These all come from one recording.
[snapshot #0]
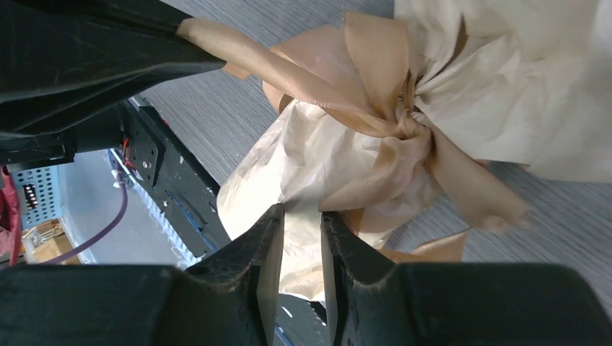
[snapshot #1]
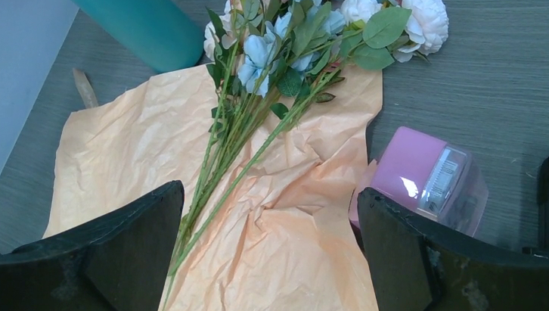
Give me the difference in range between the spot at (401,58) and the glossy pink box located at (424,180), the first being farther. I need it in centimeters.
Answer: 22.7
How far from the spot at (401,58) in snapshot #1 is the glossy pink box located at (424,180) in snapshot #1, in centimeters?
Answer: 27.1
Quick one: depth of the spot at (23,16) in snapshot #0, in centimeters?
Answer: 6.6
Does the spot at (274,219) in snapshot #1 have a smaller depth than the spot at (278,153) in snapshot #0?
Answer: No
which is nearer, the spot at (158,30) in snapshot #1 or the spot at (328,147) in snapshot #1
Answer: spot at (328,147) in snapshot #1
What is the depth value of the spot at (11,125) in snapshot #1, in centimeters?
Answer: 66.8
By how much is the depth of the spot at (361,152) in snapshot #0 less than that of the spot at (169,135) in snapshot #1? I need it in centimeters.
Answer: 35.5
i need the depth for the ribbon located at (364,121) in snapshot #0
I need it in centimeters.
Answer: 11.8
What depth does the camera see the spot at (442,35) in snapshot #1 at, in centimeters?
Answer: 34.4
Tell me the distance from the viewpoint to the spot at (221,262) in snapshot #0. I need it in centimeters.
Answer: 7.7
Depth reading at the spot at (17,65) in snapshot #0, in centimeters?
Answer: 6.4
